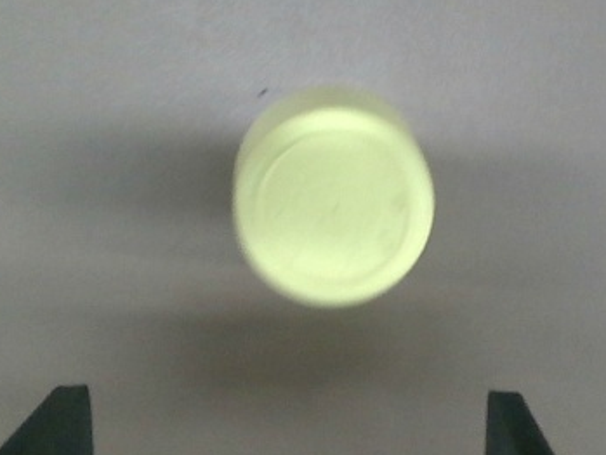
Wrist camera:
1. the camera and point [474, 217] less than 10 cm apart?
no
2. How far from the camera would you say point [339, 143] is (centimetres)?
18.2
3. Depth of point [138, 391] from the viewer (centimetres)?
28.5
